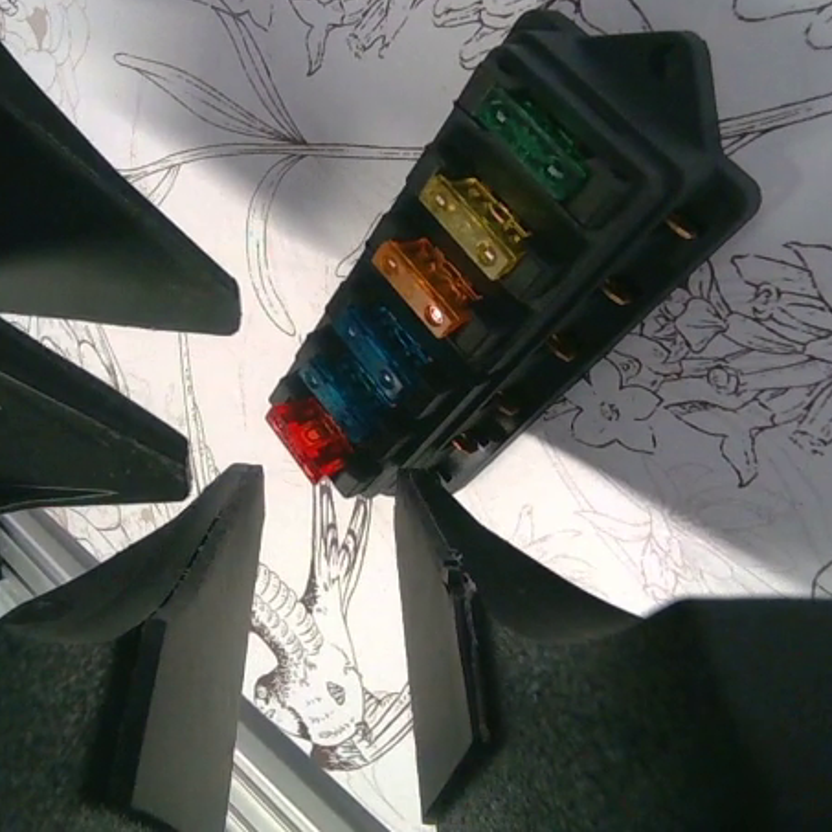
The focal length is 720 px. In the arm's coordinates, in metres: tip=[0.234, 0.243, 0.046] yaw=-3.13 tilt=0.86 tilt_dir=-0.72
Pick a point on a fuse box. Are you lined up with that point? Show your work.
Fuse box: at (575, 188)
Where the gripper would land if lowered vertically: (327, 474)
Gap right in the picture ≈ 0.048 m
Gap up in the picture ≈ 0.059 m
Picture right, in the arm's axes = (cos(yaw), sin(yaw)) = (cos(-3.13), sin(-3.13)) = (-1.000, -0.012)
Picture up, in the arm's axes = (-sin(yaw), cos(yaw)) = (0.012, -1.000)
Move = gap right × picture right + gap up × picture up = 0.048 × (-1.000, -0.012) + 0.059 × (0.012, -1.000) = (-0.047, -0.060) m
Target = tip + move = (0.234, 0.243) + (-0.047, -0.060) = (0.187, 0.183) m
Distance to move = √((-0.047)² + (-0.060)²) = 0.076 m
Lined up (within 0.02 m)? 0.076 ≥ 0.02, so no
